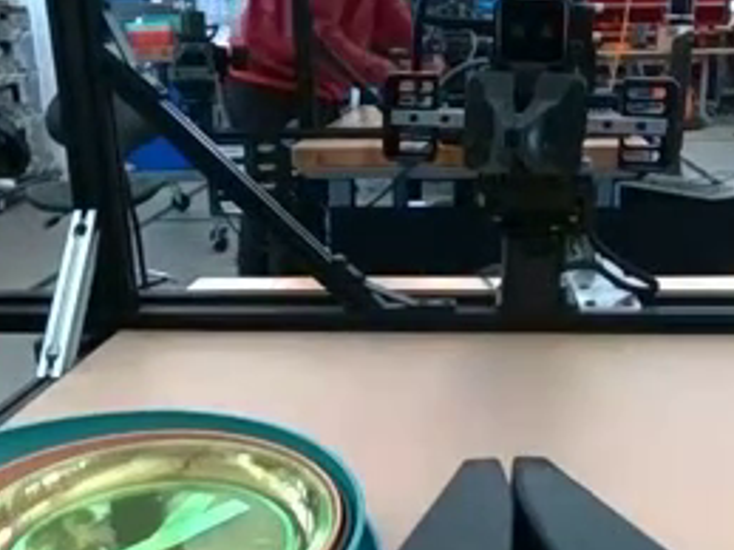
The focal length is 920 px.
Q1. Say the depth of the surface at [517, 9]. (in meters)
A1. about 0.603 m

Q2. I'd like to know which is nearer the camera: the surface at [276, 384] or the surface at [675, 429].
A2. the surface at [675, 429]

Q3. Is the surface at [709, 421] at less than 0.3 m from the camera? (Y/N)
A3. N

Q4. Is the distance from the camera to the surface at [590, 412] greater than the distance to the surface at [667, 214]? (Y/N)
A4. N

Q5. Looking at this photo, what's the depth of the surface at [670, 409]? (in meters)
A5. about 0.584 m

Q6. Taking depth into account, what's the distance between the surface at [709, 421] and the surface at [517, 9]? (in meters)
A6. about 0.289 m

